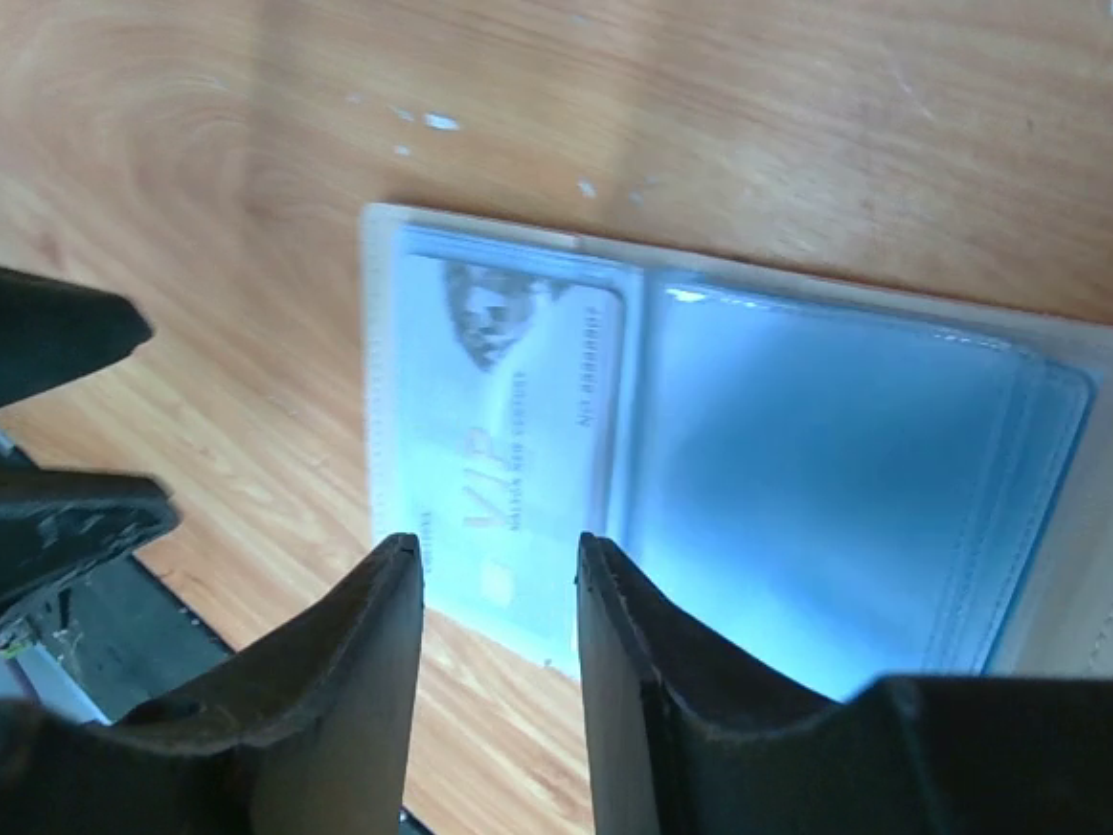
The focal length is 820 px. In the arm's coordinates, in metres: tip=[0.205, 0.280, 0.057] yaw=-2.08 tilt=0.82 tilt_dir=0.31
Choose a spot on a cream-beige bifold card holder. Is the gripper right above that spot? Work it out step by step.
Cream-beige bifold card holder: pixel (891, 470)
Where the gripper would land: (576, 492)
Offset right in the picture ≈ 0.060 m
Offset up in the picture ≈ 0.019 m
Picture right, in the arm's axes = (cos(yaw), sin(yaw)) = (cos(-2.08), sin(-2.08)) = (-0.487, -0.873)
Picture up, in the arm's axes = (-sin(yaw), cos(yaw)) = (0.873, -0.487)
Move = offset right * picture right + offset up * picture up = 0.060 * (-0.487, -0.873) + 0.019 * (0.873, -0.487) = (-0.013, -0.062) m
New position = tip + move = (0.205, 0.280) + (-0.013, -0.062) = (0.192, 0.218) m
Distance to move = sqrt((-0.013)^2 + (-0.062)^2) = 0.063 m
Lined up (within 0.02 m)? 0.063 >= 0.02, so no
